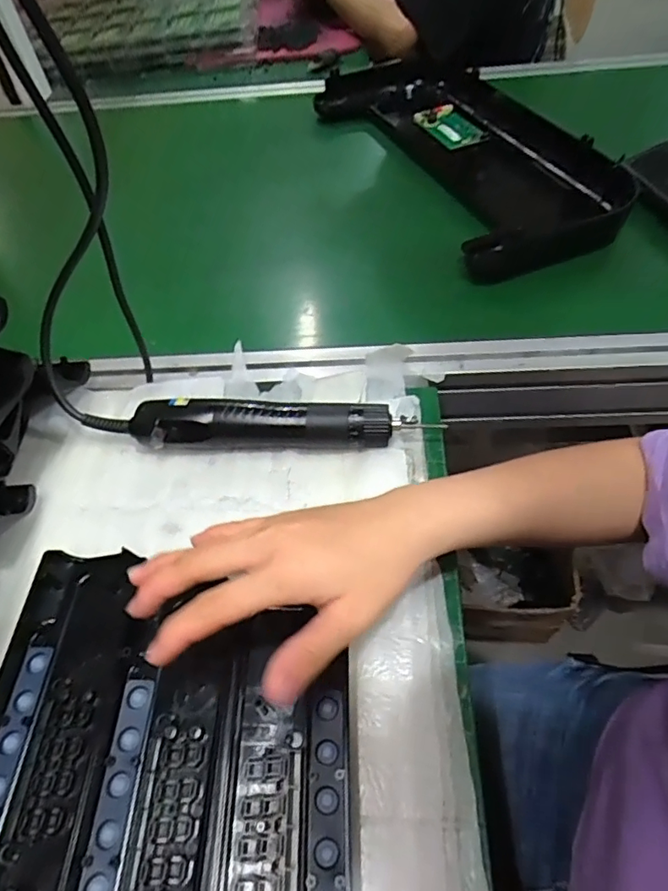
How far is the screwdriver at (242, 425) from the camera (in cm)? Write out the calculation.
Edges: (85, 425), (446, 425)
Actual size across the view: about 28.2 cm
Size in the image = 446 - 85 = 361 px
Focal length: about 540 px
Depth = focal length * actual size / size in the image = 540 * 28.2 / 361 = 42.2 cm
